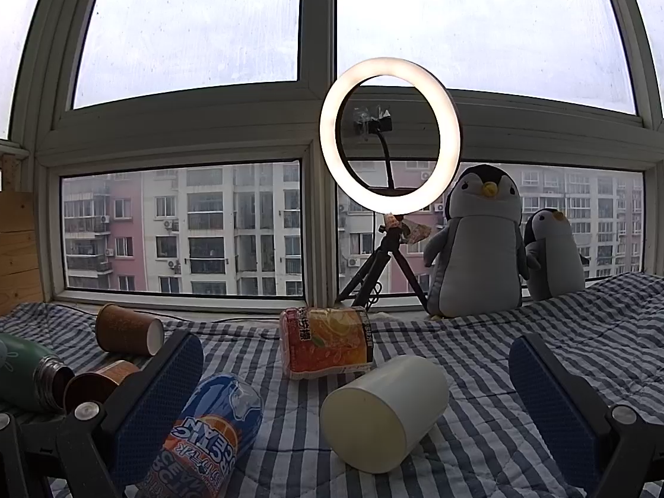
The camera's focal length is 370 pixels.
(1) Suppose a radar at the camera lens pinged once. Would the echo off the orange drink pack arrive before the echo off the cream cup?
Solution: no
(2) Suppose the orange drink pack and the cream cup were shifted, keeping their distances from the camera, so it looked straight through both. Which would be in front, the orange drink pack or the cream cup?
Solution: the cream cup
